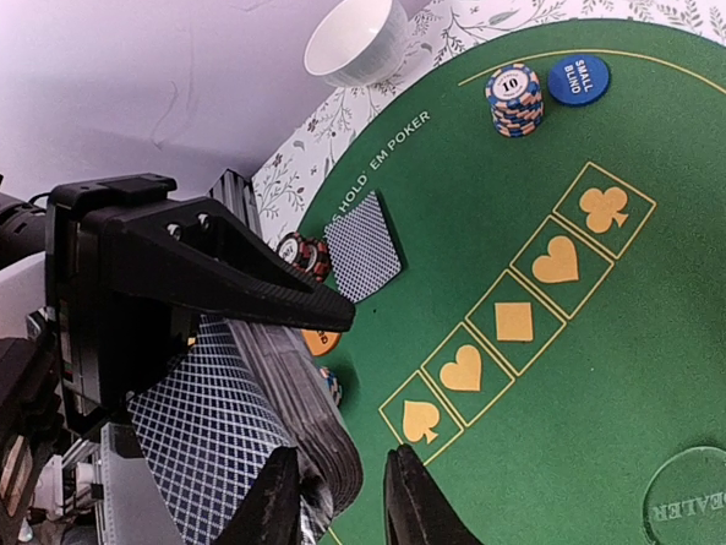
With respect to the card at 465,372, the fingertips show up on the left side of the frame.
Gripper direction (vertical, image) to get closer to the white bowl at 365,54: up.
The horizontal direction the blue disc at 577,82 must move in the image to reach the white bowl at 365,54 is left.
Sliding the blue disc at 577,82 over to the orange disc at 325,345 would move it in the image in this vertical direction: down.
Horizontally in the image, the card at 465,372 is, relative to the orange disc at 325,345, to the right.
